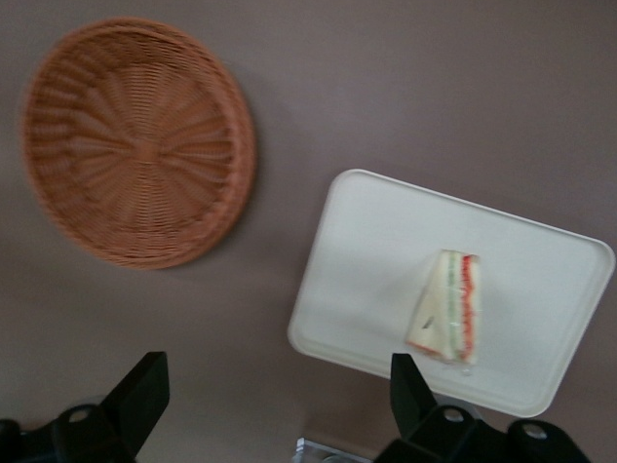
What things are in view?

Wicker basket, white tray, sandwich, black gripper parts, clear object at the edge

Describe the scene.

A round woven basket sits empty on a plain greyish-brown surface, and a white rectangular tray holds a wrapped sandwich wedge. Black gripper parts show along the bottom edge, with part of a clear object between them.

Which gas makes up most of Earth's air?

Nitrogen

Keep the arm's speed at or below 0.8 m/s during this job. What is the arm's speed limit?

The arm's speed limit is 0.8 m/s.

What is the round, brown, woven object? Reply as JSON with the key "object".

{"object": "wicker basket"}

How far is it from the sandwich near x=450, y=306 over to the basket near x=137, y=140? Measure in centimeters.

Roughly 46.8 cm.

